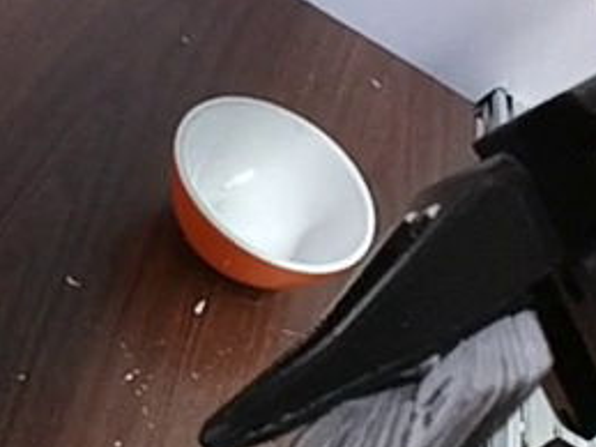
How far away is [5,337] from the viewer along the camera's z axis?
12.93 inches

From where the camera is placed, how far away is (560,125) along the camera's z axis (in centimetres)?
13.6

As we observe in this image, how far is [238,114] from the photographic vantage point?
428mm

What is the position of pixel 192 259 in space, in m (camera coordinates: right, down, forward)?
(-0.057, 0.019, 0.415)

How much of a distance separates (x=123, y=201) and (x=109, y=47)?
0.132 meters

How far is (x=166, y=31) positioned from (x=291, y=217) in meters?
0.182

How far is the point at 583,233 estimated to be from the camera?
5.24 inches

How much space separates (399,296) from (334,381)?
20 mm

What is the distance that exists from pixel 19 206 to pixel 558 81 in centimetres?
55.3

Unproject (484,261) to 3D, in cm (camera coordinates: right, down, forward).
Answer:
(3.1, 0.6, 12.7)

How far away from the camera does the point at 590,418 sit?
0.169m

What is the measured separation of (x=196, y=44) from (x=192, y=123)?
165mm

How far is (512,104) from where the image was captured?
74.6cm

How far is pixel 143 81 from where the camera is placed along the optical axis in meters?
0.488

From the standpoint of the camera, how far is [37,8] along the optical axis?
1.578ft

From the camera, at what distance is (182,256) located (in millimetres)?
413

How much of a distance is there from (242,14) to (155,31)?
0.316 feet

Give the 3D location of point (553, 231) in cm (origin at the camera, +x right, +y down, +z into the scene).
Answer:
(4.4, 0.1, 12.8)
